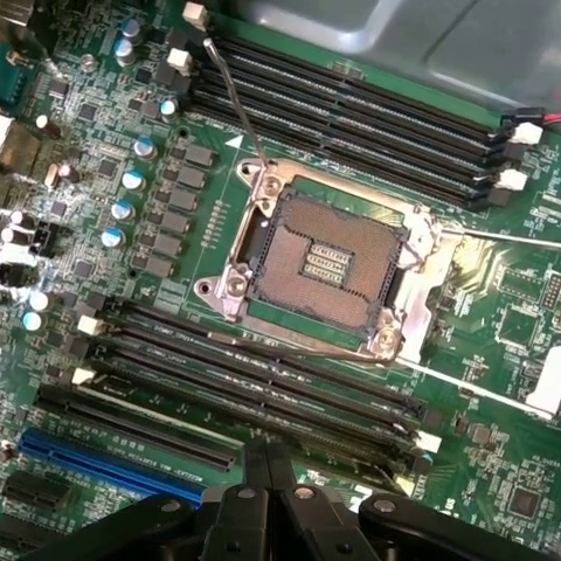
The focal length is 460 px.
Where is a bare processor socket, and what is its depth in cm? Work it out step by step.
Pixel: (326, 262)
Edges: (266, 243), (389, 284)
Apparent span = √((389 − 266)² + (284 − 243)²) = 130 px
True span ≈ 5.7 cm
Distance = focal length × true span / apparent span = 460 × 5.7 / 130 = 20.2 cm
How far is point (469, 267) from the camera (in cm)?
20.6
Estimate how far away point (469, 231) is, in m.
0.183
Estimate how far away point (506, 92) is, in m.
0.194
